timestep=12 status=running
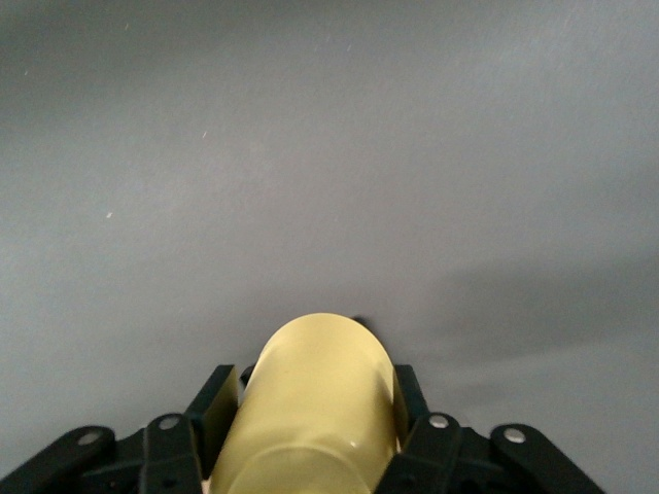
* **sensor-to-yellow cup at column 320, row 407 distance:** 126 mm.
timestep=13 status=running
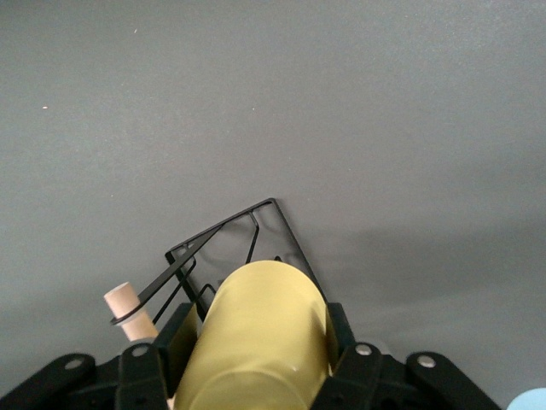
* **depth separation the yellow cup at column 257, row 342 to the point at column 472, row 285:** 206 mm.
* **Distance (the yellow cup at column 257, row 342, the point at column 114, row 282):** 308 mm.
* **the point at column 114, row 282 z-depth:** 375 mm.
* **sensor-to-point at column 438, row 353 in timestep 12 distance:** 347 mm.
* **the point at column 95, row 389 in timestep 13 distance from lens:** 103 mm.
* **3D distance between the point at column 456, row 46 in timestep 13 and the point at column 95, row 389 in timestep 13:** 349 mm.
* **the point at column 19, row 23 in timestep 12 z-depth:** 354 mm.
